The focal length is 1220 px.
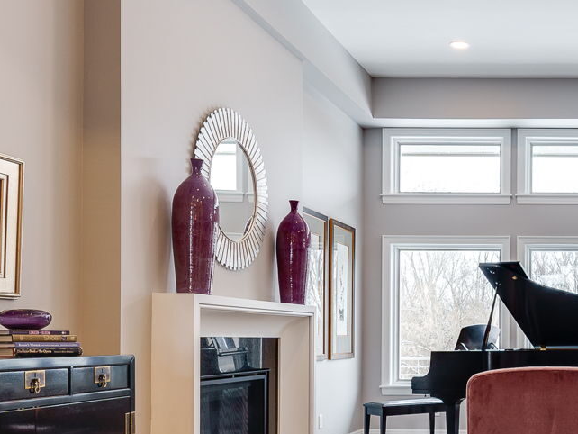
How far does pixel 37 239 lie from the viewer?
16.1 feet

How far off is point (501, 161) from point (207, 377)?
586 cm

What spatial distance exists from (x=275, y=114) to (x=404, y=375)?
4348 millimetres

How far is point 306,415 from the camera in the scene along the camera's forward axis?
7.79 meters

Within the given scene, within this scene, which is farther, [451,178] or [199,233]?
[451,178]

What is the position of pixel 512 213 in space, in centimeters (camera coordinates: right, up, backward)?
(211, 3, -1148)

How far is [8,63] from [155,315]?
153 centimetres

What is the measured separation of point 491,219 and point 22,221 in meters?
7.37

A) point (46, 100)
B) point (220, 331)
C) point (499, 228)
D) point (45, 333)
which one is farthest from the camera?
point (499, 228)

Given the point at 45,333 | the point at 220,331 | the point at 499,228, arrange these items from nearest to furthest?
the point at 45,333 < the point at 220,331 < the point at 499,228

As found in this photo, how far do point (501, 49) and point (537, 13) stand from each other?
1.25 m

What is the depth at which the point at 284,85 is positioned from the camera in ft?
26.9

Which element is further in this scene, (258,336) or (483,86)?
(483,86)

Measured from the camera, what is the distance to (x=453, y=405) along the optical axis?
930 centimetres

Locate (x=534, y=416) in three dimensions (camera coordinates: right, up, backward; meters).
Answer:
(0.89, -0.72, -4.43)

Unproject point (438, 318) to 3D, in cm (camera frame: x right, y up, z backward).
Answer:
(142, -96, -1156)

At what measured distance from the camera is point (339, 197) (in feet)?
35.0

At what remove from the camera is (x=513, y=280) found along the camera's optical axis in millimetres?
8913

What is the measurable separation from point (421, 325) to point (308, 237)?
157 inches

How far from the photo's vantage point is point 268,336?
7360 millimetres

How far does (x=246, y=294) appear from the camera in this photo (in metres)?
7.24

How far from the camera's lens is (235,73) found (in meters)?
7.09
